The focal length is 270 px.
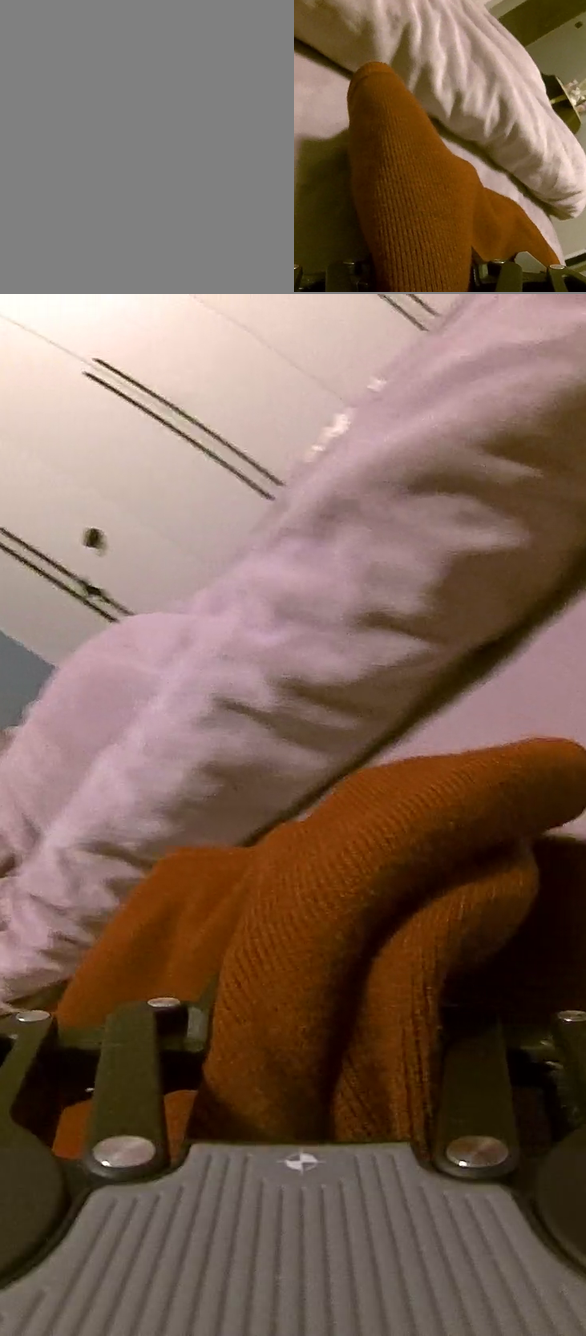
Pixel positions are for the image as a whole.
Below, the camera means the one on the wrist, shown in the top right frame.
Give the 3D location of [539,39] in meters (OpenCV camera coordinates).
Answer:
(1.236, -1.352, 3.008)

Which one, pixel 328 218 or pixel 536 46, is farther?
pixel 536 46

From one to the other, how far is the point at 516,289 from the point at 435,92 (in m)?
0.321

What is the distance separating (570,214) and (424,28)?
0.602 meters

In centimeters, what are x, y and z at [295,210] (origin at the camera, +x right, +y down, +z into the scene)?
(-11.8, 5.0, 19.2)

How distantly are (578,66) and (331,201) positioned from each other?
9.290 feet

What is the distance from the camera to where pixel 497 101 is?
426 mm

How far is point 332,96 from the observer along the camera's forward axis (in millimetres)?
289

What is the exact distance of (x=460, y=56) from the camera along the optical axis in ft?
1.248

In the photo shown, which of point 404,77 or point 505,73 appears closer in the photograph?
point 404,77

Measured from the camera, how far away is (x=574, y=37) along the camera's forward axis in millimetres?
2631

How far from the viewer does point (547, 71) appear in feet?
8.865

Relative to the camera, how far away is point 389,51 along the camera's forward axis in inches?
12.50

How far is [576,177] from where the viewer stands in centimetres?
59.8

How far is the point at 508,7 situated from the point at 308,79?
4108 mm

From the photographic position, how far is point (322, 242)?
196 millimetres

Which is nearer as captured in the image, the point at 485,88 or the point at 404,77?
the point at 404,77
